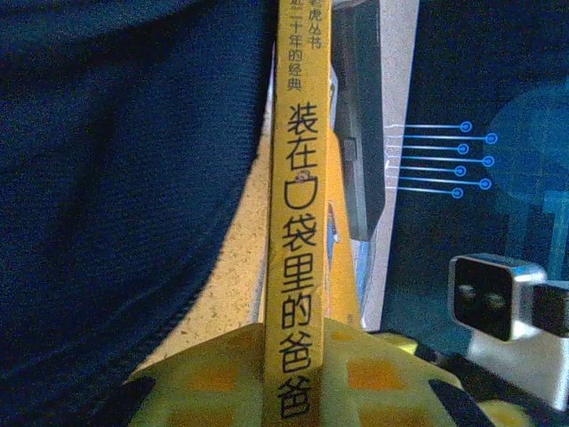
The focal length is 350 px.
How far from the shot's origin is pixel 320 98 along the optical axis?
6.7 cm

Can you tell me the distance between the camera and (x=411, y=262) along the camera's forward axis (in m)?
0.606

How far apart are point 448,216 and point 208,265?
57.8 cm

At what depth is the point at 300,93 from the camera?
0.217 feet

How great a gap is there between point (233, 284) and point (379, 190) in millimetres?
199

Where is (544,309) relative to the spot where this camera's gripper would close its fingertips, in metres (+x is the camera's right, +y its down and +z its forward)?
(0.132, 0.015, 0.082)

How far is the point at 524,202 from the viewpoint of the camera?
0.530 metres

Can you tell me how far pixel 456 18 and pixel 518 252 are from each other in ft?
1.306

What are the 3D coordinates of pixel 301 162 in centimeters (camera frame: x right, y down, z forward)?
(0.3, -1.0, 6.5)

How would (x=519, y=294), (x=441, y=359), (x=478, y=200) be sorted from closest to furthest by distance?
1. (x=519, y=294)
2. (x=441, y=359)
3. (x=478, y=200)

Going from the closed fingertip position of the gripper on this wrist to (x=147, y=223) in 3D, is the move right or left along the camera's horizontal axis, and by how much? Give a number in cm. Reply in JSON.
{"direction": "left", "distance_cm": 3.0}

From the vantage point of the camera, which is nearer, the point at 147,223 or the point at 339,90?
the point at 147,223

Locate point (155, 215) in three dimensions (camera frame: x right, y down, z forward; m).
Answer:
(-0.027, 0.001, 0.072)

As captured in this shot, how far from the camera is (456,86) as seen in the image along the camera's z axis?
0.576 m

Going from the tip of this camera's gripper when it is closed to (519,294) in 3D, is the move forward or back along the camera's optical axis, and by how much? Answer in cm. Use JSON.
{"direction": "forward", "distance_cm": 8.6}

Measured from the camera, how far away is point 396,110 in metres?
0.489

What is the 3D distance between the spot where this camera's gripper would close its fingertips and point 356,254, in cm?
28.9

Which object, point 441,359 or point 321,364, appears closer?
point 321,364

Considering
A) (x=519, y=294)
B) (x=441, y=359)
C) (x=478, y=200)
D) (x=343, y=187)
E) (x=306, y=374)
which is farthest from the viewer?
(x=478, y=200)

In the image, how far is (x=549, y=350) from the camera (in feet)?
0.571

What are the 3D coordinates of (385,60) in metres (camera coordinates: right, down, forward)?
(0.117, -0.177, 0.400)

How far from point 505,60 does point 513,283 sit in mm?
514

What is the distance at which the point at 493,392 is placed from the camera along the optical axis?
0.590ft

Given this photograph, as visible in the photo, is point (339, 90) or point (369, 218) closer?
point (339, 90)

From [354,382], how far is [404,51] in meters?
0.527

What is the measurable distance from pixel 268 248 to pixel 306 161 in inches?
0.70

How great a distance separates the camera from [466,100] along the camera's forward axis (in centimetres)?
57.0
